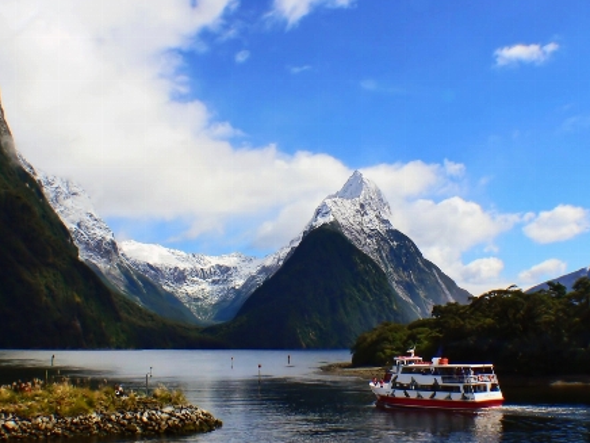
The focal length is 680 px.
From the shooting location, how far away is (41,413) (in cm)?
7231

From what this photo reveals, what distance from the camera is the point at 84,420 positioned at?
7344 centimetres

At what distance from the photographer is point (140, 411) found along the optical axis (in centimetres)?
7768

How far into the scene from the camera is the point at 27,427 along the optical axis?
70.3m

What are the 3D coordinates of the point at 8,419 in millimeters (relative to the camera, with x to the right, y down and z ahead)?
(-29396, 20274, 70220)

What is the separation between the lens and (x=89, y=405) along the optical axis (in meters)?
76.6

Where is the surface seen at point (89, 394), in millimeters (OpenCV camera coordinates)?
(-23883, 20160, 79518)

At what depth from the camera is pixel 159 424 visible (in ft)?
251

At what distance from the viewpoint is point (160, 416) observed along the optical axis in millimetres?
77464

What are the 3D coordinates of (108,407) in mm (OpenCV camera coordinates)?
(-21127, 21034, 77481)

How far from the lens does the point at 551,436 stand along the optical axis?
248ft

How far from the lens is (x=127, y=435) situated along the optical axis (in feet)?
242
